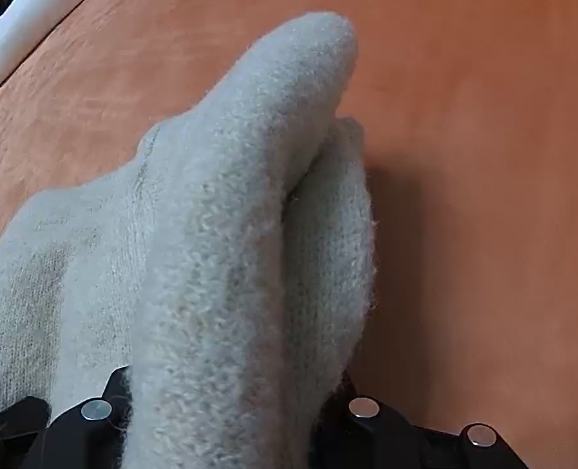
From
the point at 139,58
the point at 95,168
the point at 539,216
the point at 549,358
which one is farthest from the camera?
the point at 139,58

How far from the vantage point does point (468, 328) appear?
15.2 centimetres

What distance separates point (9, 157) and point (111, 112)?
0.288 meters

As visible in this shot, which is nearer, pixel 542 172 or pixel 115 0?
pixel 542 172

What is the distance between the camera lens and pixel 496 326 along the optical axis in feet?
0.481

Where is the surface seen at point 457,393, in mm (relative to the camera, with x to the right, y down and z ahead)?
(70, 63, 143)

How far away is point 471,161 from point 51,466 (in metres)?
0.198

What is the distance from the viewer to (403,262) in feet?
0.580

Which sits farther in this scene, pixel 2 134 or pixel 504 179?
pixel 2 134

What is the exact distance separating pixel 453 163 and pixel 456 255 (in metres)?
0.047

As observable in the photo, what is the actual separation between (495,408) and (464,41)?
0.197 meters

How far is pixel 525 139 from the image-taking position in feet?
0.554

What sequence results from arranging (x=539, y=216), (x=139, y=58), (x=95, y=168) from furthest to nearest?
(x=139, y=58) > (x=95, y=168) > (x=539, y=216)

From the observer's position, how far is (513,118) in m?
0.176

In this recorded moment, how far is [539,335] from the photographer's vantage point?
0.448 feet

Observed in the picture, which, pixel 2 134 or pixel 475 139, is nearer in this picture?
pixel 475 139

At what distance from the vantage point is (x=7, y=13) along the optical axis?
0.729 metres

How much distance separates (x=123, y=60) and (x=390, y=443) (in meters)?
0.477

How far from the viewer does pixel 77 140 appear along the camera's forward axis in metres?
0.382

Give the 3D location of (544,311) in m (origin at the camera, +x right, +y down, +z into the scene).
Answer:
(0.107, 0.031, 0.139)

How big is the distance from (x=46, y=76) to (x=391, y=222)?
0.683 metres

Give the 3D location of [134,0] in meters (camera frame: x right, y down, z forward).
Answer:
(-0.225, -0.367, 0.509)

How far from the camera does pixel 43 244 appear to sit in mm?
182
